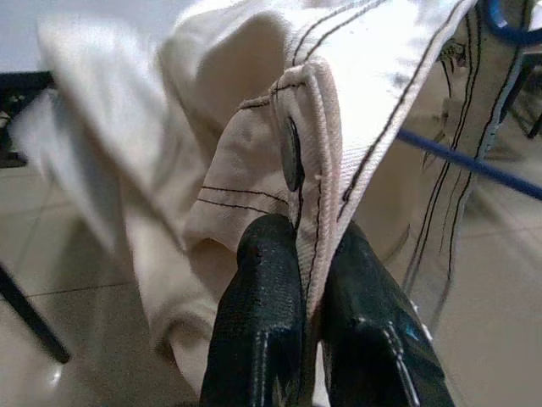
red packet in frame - NO
direct distance the spot at column 298, row 57–the dark button seen at column 291, row 154 - 4 cm
